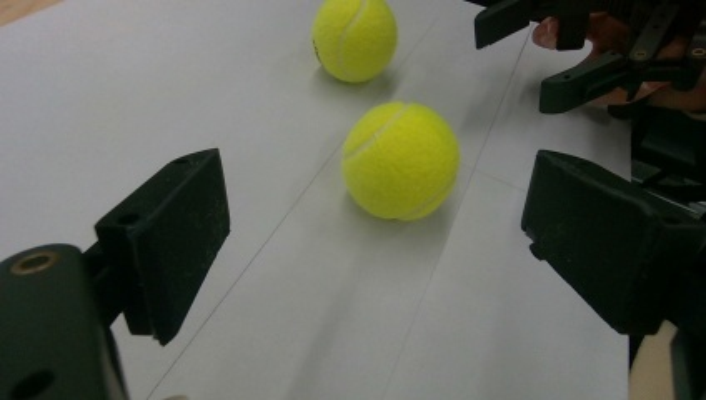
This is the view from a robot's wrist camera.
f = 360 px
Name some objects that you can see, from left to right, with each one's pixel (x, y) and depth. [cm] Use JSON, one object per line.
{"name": "yellow tennis ball", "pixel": [353, 40], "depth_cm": 25.5}
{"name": "yellow tennis ball", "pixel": [400, 160], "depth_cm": 17.8}

